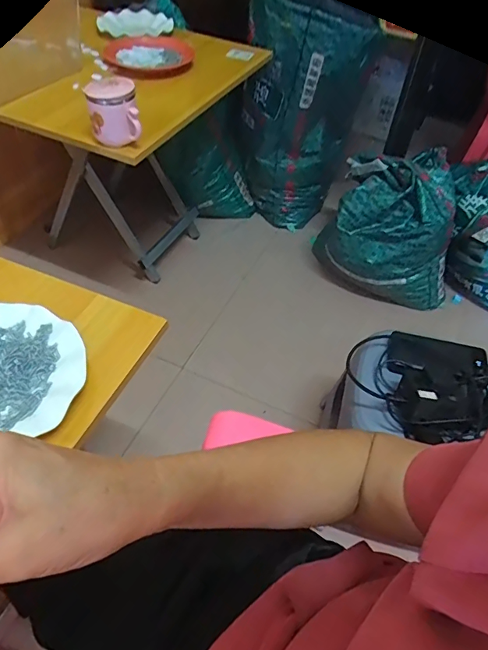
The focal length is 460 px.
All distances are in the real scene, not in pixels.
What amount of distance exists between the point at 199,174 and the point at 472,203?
70.4 centimetres

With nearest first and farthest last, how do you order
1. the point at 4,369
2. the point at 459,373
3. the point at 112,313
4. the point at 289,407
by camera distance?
1. the point at 4,369
2. the point at 112,313
3. the point at 459,373
4. the point at 289,407

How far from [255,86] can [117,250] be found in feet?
1.879

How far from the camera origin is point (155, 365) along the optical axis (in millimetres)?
1068

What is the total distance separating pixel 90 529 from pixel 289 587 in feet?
0.601

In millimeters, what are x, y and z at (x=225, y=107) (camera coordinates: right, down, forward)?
(-51, -608, 1277)

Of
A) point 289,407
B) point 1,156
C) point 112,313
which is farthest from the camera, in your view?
point 1,156

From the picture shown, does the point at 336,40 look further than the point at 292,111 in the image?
No

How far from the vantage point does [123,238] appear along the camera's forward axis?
1156 millimetres

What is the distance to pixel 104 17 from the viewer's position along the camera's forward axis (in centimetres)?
112.8

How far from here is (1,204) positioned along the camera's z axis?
122.7 centimetres

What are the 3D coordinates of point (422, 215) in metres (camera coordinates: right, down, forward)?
(0.399, -0.245, 1.022)

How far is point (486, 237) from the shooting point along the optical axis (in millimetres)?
1014

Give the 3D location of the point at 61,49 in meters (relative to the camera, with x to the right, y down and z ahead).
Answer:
(-0.396, -0.597, 0.987)

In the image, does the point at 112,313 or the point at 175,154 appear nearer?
the point at 112,313

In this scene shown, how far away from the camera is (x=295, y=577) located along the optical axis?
0.330 m

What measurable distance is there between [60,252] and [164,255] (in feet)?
0.934

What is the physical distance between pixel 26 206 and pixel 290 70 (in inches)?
30.75

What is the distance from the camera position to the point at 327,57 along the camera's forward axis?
1.113m

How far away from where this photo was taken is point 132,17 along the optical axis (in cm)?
114.4

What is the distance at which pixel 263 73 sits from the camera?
1.194 m

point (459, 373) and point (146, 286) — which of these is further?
point (146, 286)

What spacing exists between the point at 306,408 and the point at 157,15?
41.65 inches
